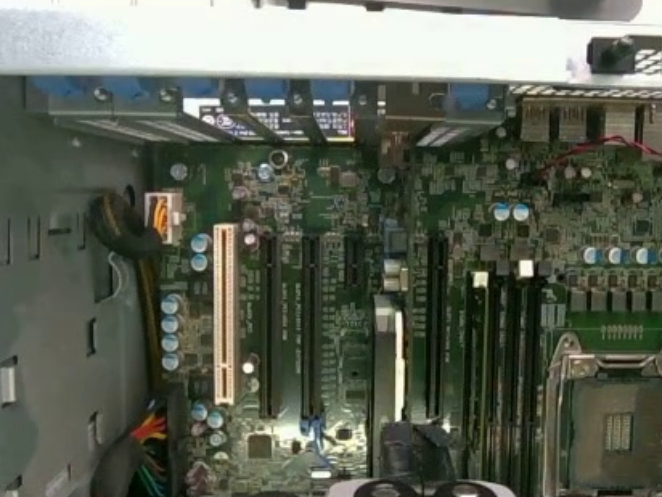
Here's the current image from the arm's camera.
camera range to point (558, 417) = 31.1 cm
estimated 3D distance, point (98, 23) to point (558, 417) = 26.9 cm
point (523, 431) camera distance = 31.3 cm
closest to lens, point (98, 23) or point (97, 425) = point (98, 23)
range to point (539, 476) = 31.4 cm
